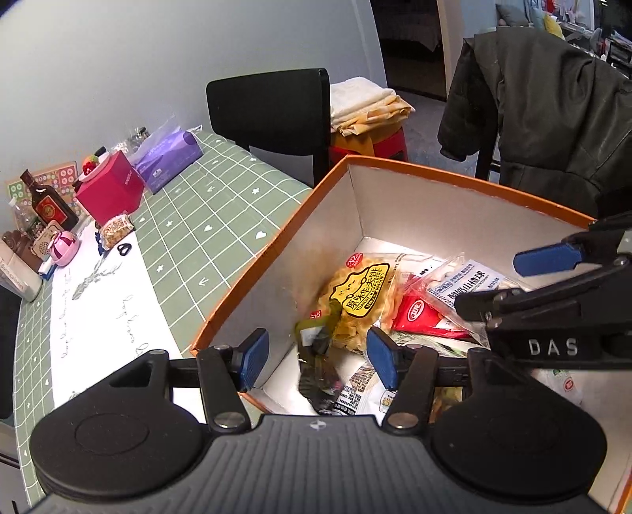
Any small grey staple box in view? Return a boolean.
False

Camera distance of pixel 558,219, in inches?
6.7 in

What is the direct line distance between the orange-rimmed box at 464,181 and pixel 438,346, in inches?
5.1 in

